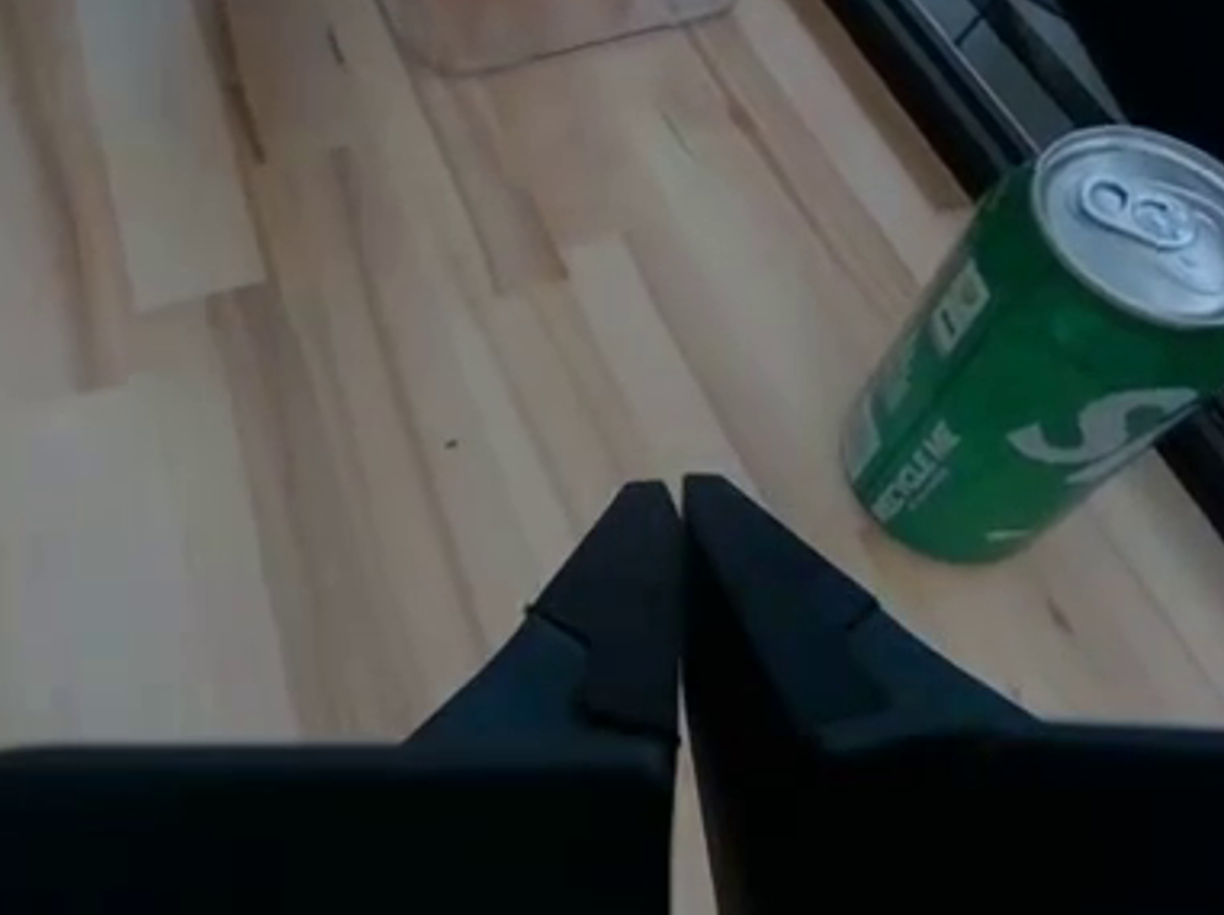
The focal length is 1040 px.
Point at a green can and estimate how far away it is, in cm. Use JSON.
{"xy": [1106, 287], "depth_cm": 20.7}
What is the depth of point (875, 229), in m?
0.37
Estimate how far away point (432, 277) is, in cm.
34.5
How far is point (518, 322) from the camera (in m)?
0.34
